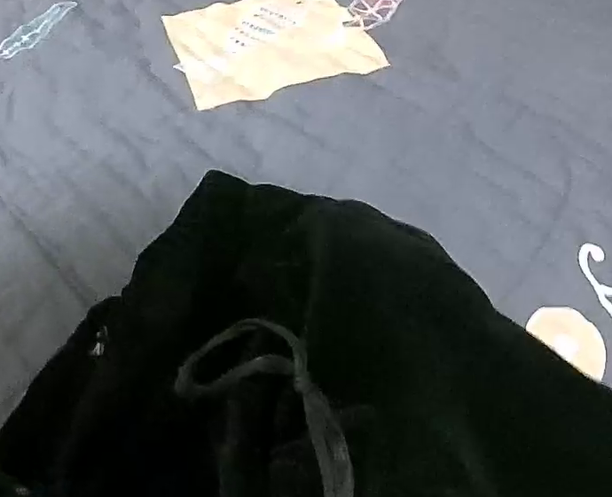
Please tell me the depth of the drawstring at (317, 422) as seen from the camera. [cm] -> 36.8 centimetres
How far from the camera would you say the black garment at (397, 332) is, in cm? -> 38.9 centimetres
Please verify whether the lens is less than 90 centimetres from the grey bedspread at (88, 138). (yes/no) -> Yes
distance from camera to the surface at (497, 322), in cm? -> 38.5 centimetres
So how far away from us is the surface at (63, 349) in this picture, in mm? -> 444 millimetres
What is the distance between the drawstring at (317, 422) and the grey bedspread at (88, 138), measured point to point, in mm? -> 373 millimetres
